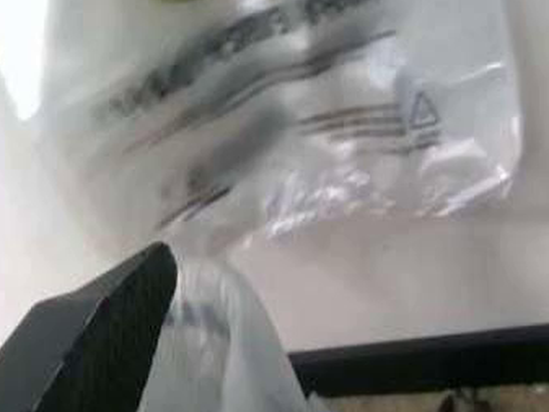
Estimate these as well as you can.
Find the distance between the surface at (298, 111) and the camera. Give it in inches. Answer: 14.9 in
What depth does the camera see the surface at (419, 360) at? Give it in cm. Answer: 47.8 cm
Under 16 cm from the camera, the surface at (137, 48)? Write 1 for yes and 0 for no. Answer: 0
